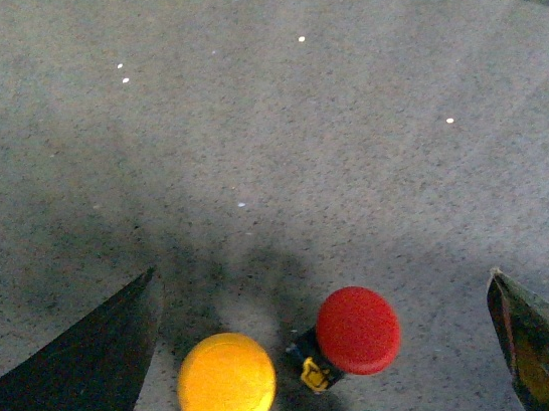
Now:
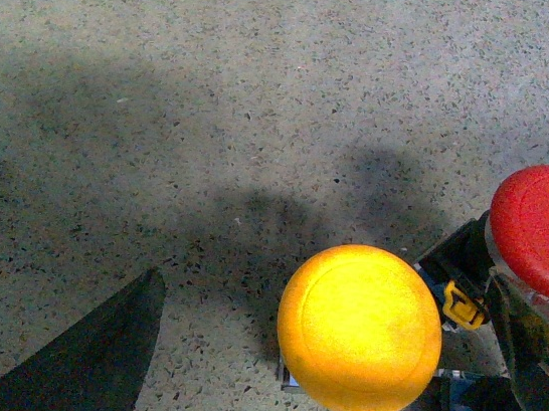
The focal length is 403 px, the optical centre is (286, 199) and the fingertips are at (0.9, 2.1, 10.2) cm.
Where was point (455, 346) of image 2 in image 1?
[321, 404]
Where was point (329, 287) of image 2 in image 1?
[209, 360]
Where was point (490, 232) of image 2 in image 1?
[317, 330]
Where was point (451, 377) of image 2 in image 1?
out of view
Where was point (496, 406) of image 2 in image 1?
out of view
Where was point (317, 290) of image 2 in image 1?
[201, 361]
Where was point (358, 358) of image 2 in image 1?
[218, 404]
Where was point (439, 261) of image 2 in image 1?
[303, 343]
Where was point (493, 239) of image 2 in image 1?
[317, 334]
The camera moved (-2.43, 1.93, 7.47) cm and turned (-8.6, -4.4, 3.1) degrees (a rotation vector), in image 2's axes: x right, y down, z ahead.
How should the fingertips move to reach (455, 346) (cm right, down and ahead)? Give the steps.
Same point in image 1: (321, 404)
Lens distortion: small
With the camera's turn undone = (321, 404) rotated by (8.6, 4.4, -3.1) degrees = (358, 332)
Parallax in x = 358 - 455 = -97 px
Pixels from centre = 358 - 286 = 72 px
Depth = (focal length * move right - pixels from centre * move ahead) / parallax = (403 * (-2.43) - 72 * 7.47) / (-97) = (-979.29 - 537.84) / (-97) = -1517.13 / (-97) = 15.6 cm
Right of the camera = (x - centre x) * depth / focal length = (455 - 286) * 15.6 / 403 = 6.5 cm
Down from the camera = (y - centre y) * depth / focal length = (346 - 199) * 15.6 / 403 = 5.7 cm
From the fingertips = (right, down, depth) - fingertips = (6.5, 5.7, 15.6) - (0.9, 2.1, 10.2) = (5.6, 3.6, 5.4) cm
If I closed now, would that point be between the fingertips? no
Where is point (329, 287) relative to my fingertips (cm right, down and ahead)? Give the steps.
Same point in image 1: (209, 360)
Lens distortion: small
With the camera's turn undone = (209, 360) rotated by (8.6, 4.4, -3.1) degrees = (250, 295)
Parallax in x = 250 - 329 = -79 px
Pixels from centre = 250 - 286 = -36 px
Depth = (focal length * move right - pixels from centre * move ahead) / parallax = (403 * (-2.43) - (-36) * 7.47) / (-79) = (-979.29 - (-268.92)) / (-79) = -710.37 / (-79) = 9.0 cm
Right of the camera = (x - centre x) * depth / focal length = (329 - 286) * 9.0 / 403 = 1.0 cm
Down from the camera = (y - centre y) * depth / focal length = (287 - 199) * 9.0 / 403 = 2.0 cm
From the fingertips = (right, down, depth) - fingertips = (1.0, 2.0, 9.0) - (0.9, 2.1, 10.2) = (0.1, -0.1, -1.2) cm
If I closed now, would that point be between the fingertips? yes
